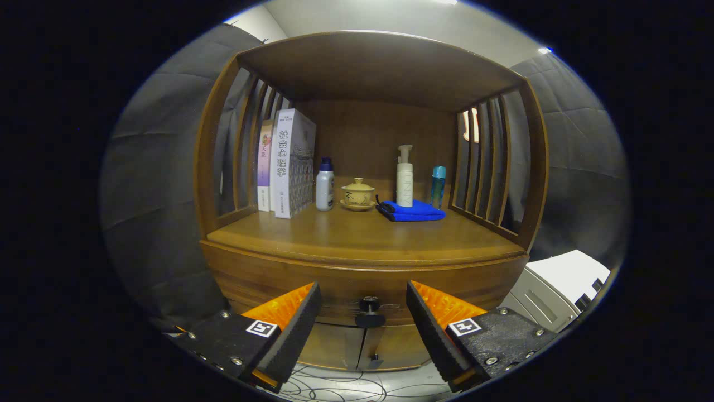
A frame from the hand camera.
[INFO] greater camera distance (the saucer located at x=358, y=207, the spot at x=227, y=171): the saucer located at x=358, y=207
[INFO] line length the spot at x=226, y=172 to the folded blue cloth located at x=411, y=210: 0.400 metres
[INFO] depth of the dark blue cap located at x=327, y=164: 0.402 metres
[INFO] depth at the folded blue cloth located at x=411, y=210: 0.394 metres
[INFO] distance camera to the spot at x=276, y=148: 0.307 metres
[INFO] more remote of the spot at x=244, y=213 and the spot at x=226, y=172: the spot at x=244, y=213
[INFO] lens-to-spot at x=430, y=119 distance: 0.487 metres
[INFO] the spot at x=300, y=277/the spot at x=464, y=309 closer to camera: the spot at x=464, y=309
